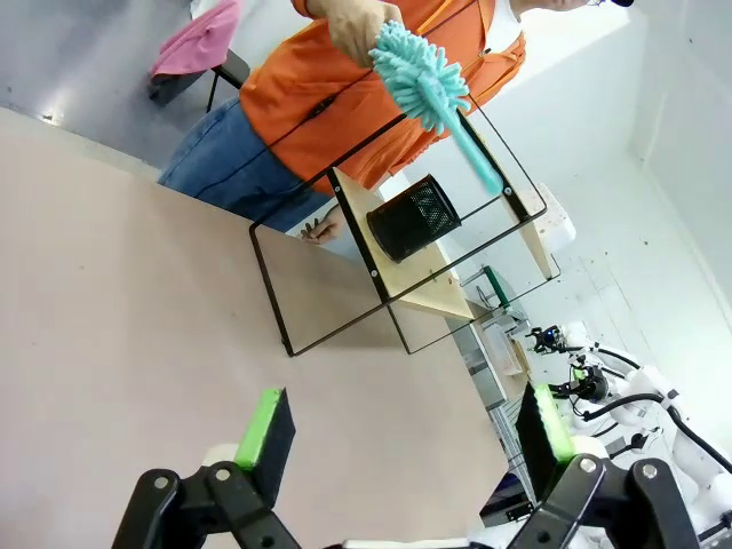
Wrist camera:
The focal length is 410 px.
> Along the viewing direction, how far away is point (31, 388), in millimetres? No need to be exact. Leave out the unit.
227
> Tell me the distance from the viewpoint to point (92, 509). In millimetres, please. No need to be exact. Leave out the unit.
220
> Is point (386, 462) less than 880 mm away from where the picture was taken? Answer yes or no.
yes
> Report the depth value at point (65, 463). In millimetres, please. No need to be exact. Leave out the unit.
222
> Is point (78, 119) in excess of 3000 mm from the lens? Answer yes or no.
no
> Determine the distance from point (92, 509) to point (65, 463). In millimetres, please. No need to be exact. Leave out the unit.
38
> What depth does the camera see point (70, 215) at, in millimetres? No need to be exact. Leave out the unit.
328
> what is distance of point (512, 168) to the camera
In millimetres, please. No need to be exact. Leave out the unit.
428
